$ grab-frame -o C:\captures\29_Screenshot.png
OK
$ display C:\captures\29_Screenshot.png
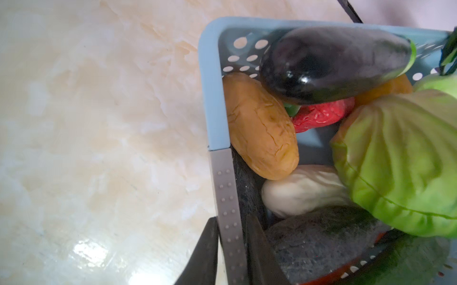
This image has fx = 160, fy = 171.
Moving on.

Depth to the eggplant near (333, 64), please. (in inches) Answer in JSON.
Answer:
{"estimate_in": 3.2}
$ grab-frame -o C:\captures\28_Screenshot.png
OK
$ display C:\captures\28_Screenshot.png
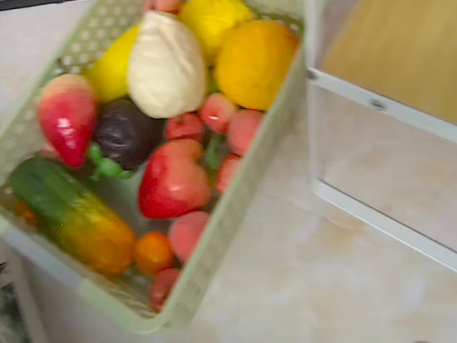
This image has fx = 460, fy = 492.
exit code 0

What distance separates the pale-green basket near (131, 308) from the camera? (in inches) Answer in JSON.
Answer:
{"estimate_in": 12.1}
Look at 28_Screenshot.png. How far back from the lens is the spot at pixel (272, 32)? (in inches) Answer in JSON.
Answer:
{"estimate_in": 14.6}
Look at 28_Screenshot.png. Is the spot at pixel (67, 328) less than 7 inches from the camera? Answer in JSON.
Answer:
{"estimate": false}
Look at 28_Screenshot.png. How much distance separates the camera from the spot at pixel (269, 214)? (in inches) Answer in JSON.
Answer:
{"estimate_in": 15.5}
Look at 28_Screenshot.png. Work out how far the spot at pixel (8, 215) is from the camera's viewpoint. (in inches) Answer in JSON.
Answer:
{"estimate_in": 14.1}
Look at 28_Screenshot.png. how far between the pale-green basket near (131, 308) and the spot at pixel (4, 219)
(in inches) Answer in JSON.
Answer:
{"estimate_in": 4.9}
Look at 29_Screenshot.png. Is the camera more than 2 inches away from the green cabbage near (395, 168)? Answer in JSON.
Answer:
{"estimate": true}
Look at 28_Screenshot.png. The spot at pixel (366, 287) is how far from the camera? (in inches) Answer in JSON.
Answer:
{"estimate_in": 14.3}
